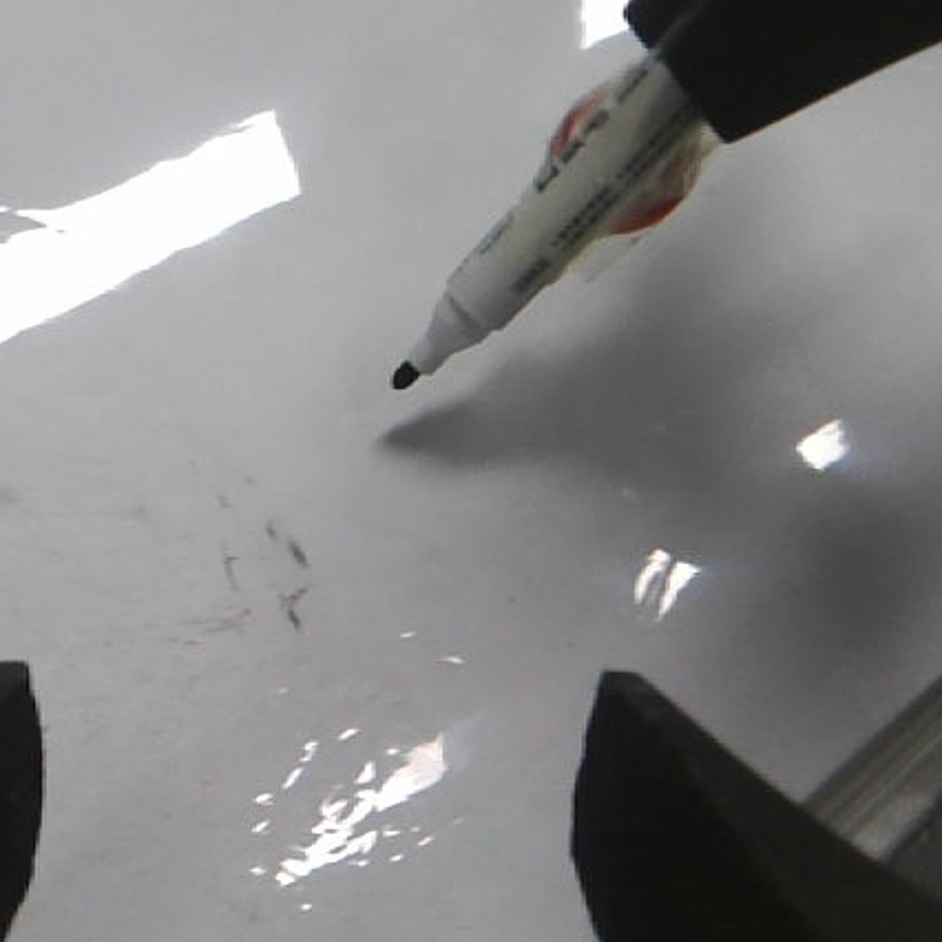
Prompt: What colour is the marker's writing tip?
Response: Black

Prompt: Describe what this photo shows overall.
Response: A marker held by a dark gripper or holder points down toward a glossy, pale surface that has bright reflections and a few dark smudges. Two dark gripper fingers show at the lower edges of the view, and a soft shadow falls to the right of the marker's tip.

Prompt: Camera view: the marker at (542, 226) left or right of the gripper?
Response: Right

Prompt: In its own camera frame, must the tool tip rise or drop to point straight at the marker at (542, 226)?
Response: Up

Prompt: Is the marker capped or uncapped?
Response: The marker is uncapped, with its tip exposed.

